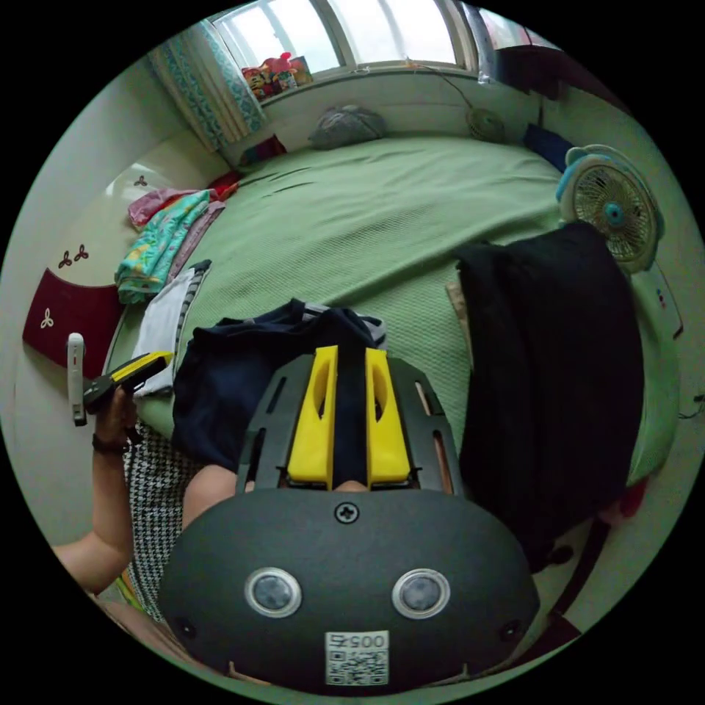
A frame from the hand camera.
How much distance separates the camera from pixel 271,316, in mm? About 346 millimetres.
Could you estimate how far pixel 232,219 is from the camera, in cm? Depth: 62.6 centimetres.
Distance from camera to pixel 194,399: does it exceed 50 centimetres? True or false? false
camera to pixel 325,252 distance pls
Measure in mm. I'd say 397 millimetres.
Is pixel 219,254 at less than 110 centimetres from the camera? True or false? true
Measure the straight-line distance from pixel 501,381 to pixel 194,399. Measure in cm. That's roughly 50.4 centimetres.
